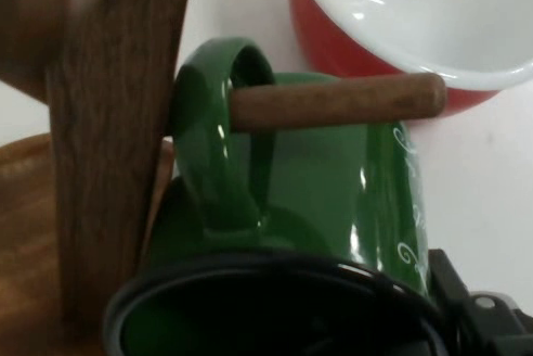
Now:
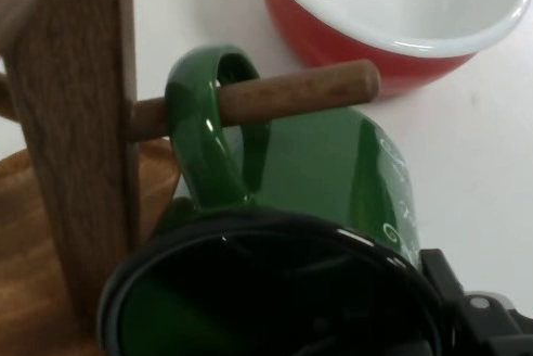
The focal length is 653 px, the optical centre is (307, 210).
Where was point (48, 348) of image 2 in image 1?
[30, 354]
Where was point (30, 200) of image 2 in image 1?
[27, 192]
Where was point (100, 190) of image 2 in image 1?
[122, 186]
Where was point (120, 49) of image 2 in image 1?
[181, 28]
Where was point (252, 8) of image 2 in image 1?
[275, 20]
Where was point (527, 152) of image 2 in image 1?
out of view
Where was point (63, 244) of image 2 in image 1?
[67, 242]
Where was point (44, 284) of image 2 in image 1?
[33, 284]
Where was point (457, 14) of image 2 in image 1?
[483, 50]
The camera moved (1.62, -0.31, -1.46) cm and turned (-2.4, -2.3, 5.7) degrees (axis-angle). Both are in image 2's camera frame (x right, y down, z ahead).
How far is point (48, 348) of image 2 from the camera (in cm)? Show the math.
In image 1: (30, 354)
Lens distortion: small
Without the rotation = (30, 354) rotated by (2.4, 2.3, -5.7) degrees = (77, 348)
Shift in x = 77 - 48 = 29 px
Pixels from centre = 77 - 307 = -230 px
Depth = (focal length * move right - pixels from centre * move ahead) / shift = (653 * 1.62 - (-230) * (-1.46)) / 29 = (1057.86 - 335.8) / 29 = 722.06 / 29 = 24.9 cm
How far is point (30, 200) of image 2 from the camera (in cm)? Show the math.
In image 1: (27, 192)
Lens distortion: small
Without the rotation = (27, 192) rotated by (2.4, 2.3, -5.7) degrees = (55, 191)
Shift in x = 55 - 30 = 25 px
Pixels from centre = 55 - 307 = -252 px
Depth = (focal length * move right - pixels from centre * move ahead) / shift = (653 * 1.62 - (-252) * (-1.46)) / 25 = (1057.86 - 367.92) / 25 = 689.94 / 25 = 27.6 cm
